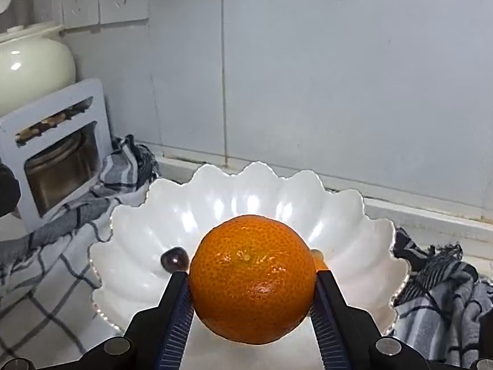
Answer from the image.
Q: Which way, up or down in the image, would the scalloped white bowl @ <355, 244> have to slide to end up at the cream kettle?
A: up
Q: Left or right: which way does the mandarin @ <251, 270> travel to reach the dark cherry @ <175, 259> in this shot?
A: left
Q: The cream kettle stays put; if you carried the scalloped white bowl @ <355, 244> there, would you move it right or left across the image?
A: left
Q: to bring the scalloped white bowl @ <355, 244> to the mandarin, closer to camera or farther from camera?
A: closer
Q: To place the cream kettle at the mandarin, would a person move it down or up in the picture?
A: down
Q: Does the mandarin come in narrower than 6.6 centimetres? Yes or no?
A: yes
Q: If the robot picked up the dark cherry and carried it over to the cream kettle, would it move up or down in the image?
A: up
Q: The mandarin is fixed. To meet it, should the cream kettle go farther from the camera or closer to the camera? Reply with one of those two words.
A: closer
